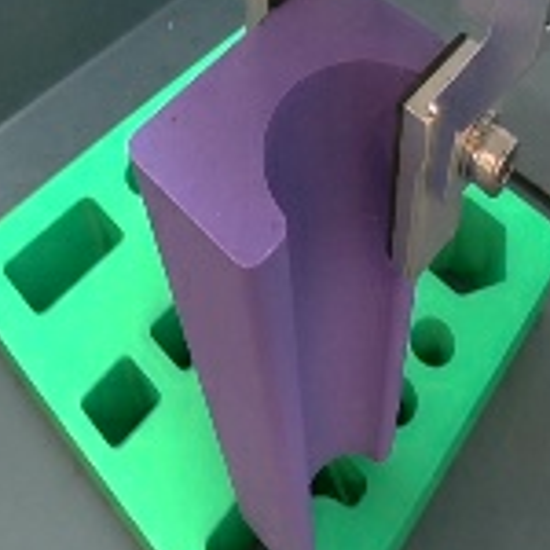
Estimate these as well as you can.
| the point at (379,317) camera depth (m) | 0.169 |
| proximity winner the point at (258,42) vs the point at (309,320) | point at (258,42) |
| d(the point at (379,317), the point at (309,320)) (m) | 0.021 |
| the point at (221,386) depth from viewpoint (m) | 0.143 |
